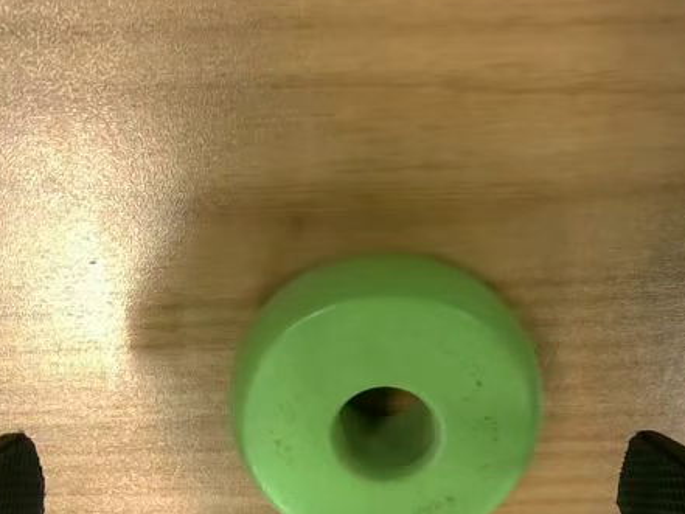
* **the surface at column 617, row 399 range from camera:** 12.0 centimeters
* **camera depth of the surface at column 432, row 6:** 9.7 centimeters
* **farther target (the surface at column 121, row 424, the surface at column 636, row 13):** the surface at column 121, row 424
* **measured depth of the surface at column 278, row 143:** 10.4 centimeters
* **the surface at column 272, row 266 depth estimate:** 11.1 centimeters
